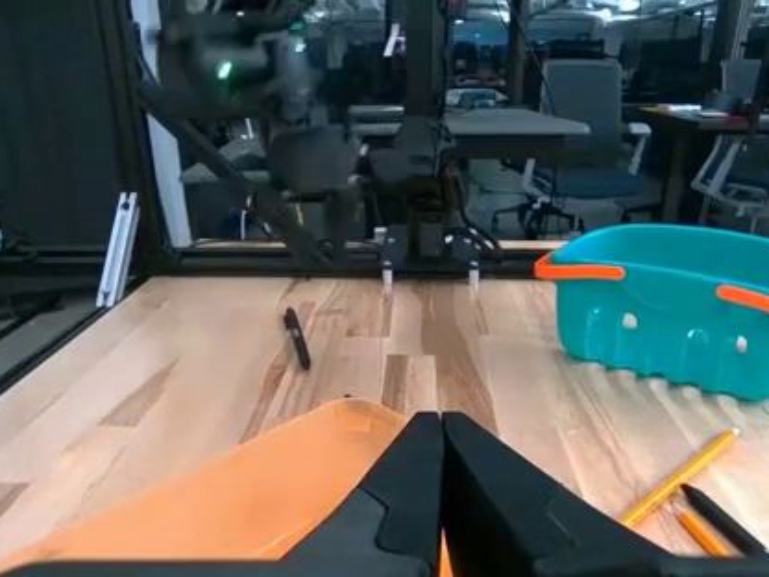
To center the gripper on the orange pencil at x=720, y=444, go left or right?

Right!

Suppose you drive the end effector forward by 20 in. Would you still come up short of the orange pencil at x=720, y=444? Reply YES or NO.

NO.

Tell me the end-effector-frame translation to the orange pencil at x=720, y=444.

Right: 8.6 in, down: 6.2 in and forward: 10.2 in.

